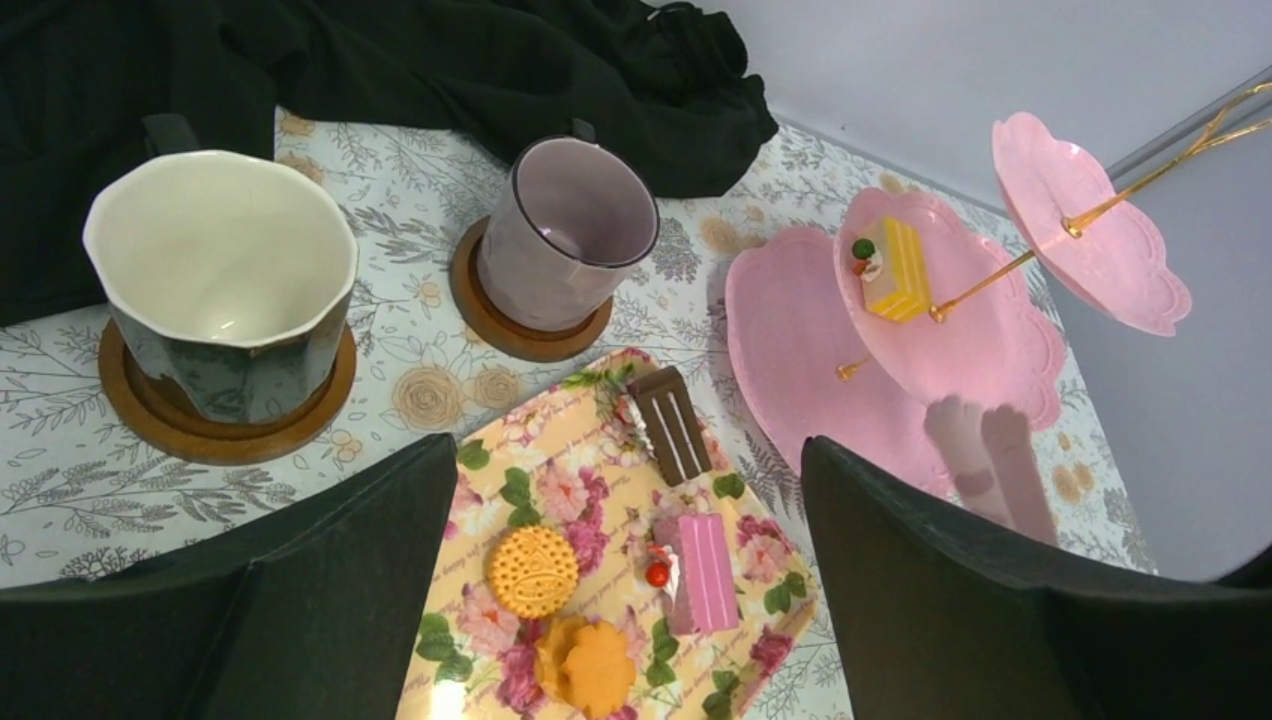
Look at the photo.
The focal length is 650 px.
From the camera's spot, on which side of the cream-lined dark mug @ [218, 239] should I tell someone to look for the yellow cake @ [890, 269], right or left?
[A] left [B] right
[B]
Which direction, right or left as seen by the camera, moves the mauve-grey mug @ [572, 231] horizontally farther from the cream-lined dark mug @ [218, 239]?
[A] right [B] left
[A]
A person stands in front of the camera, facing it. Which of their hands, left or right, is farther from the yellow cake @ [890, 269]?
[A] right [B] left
[A]
